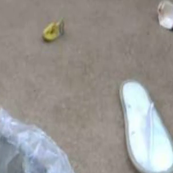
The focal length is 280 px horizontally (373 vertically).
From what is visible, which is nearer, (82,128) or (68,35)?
(82,128)

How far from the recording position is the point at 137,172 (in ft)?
2.140

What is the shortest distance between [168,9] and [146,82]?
333mm

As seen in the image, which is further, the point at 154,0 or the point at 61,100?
the point at 154,0

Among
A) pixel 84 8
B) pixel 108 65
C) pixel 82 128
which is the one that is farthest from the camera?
pixel 84 8

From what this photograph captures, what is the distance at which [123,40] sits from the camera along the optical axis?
3.353ft

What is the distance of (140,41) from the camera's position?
1023 millimetres

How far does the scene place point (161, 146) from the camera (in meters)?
0.663

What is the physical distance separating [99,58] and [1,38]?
1.164 feet

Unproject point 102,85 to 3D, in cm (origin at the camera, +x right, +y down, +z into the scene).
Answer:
(4.6, -0.4, 84.4)

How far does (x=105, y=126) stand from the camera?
0.734 meters

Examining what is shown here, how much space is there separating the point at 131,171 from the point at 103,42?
1.429ft

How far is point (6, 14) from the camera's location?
1.105 metres

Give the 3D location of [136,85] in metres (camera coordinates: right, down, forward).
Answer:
(0.142, -0.005, 0.811)

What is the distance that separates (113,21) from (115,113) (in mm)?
422

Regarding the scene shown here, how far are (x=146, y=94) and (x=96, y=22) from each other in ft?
1.266

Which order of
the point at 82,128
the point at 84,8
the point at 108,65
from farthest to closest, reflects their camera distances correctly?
the point at 84,8, the point at 108,65, the point at 82,128

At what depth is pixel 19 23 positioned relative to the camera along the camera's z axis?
106.1cm

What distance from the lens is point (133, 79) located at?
0.870 m

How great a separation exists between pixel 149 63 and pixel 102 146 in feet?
1.100

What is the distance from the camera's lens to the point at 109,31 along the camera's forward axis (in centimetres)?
106.0

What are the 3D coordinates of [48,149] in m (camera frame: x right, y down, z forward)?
(-0.042, 0.052, 0.314)

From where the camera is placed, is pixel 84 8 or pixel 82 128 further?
pixel 84 8
